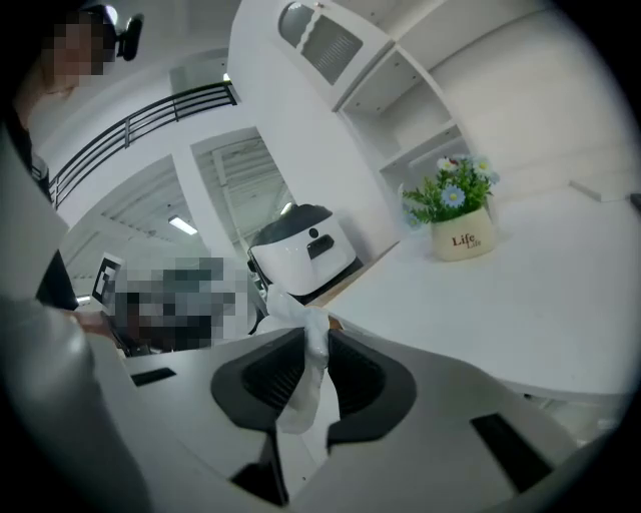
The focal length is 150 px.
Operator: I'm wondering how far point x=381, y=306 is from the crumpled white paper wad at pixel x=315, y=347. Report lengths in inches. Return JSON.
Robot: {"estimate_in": 7.2}
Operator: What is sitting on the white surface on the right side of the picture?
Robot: A potted plant with flowers
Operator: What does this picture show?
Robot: A gripper holds a crumpled white tissue-like item near a white table with a potted flower plant, with shelves, a black-and-white device and a railing in the background.
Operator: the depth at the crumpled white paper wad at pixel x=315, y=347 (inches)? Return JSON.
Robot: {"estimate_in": 3.8}
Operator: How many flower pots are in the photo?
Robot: There is one flower pot.
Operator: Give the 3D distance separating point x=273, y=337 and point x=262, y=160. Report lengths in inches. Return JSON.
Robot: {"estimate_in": 124.9}
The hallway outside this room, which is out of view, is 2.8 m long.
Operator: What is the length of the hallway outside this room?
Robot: 2.8 m
